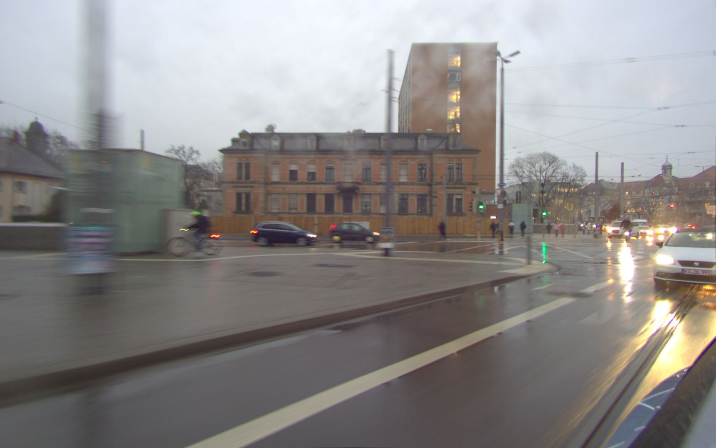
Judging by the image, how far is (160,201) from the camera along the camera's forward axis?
636 inches

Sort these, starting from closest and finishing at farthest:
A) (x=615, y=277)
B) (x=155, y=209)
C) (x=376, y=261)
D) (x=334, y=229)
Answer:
(x=615, y=277) → (x=376, y=261) → (x=155, y=209) → (x=334, y=229)

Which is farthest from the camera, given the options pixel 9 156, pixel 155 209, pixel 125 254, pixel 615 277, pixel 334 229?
pixel 9 156

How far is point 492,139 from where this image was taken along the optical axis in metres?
78.3

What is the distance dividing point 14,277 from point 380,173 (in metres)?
45.1

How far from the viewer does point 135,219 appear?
14760mm

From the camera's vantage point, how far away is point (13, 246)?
18926mm

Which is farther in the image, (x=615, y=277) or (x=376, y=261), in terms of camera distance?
(x=376, y=261)

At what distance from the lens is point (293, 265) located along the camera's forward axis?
37.7 ft

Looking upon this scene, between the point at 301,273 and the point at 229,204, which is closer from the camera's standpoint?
the point at 301,273

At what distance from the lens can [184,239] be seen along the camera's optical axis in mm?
14134

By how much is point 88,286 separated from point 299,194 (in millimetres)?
45807

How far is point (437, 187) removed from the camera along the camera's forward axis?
50.6 meters

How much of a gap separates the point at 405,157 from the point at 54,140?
77662mm

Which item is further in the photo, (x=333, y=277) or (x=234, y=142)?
(x=234, y=142)

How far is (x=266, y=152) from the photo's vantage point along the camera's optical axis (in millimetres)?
52473

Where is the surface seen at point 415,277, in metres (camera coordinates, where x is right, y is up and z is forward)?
(1.64, -1.44, 9.66)

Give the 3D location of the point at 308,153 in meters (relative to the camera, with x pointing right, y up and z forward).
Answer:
(-6.30, 8.97, 52.24)

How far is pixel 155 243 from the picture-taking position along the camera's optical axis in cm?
1579

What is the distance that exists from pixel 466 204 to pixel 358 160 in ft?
52.4

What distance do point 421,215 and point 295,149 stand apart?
789 inches

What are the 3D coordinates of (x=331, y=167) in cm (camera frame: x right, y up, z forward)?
(-307, 714, 5240)

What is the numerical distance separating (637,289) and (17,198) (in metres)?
65.7
